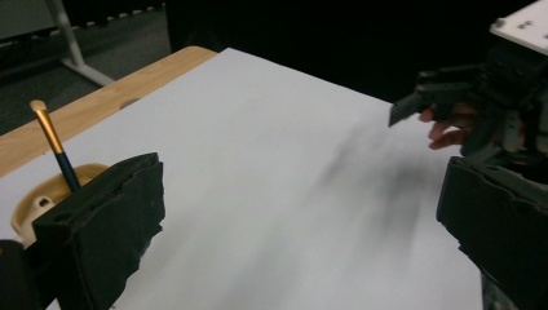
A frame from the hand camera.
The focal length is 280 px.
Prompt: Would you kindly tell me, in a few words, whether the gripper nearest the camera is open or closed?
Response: It is open.

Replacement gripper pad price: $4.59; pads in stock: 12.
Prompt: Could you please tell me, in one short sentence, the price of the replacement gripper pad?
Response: The replacement gripper pad costs $4.59.

Prompt: I need to know if the surface at (58,36) is closer than 100 cm to the camera. Answer yes or no.
Response: no

Prompt: Distance of the glossy dark-handled brush seen at (57,150) from the lens, in centimeters?
Response: 21.3 cm

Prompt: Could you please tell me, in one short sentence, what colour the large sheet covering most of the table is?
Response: The large sheet is white.

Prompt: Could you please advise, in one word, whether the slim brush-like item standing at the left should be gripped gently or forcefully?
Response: Gently

